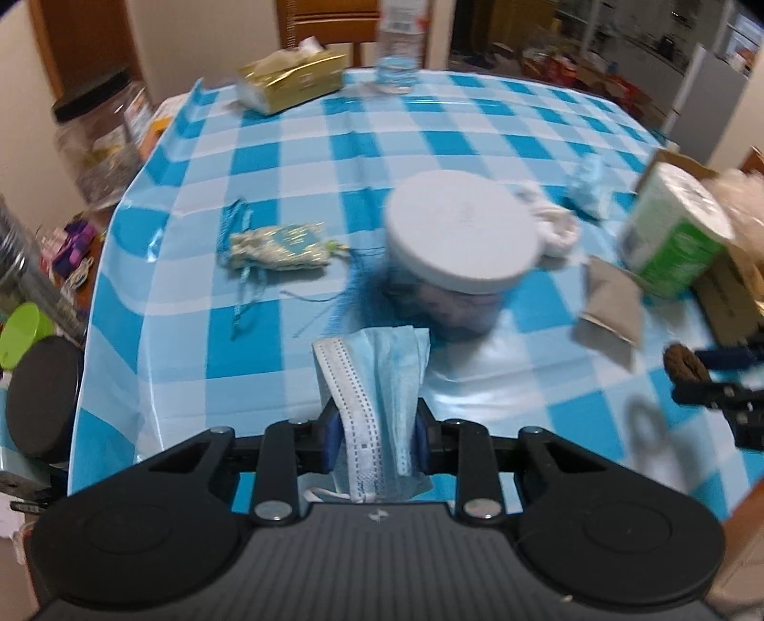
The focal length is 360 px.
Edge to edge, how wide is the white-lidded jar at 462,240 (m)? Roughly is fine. 0.08
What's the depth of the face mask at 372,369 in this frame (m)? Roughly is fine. 0.14
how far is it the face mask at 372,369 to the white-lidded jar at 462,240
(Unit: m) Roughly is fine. 0.10
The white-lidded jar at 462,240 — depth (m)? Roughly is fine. 0.20
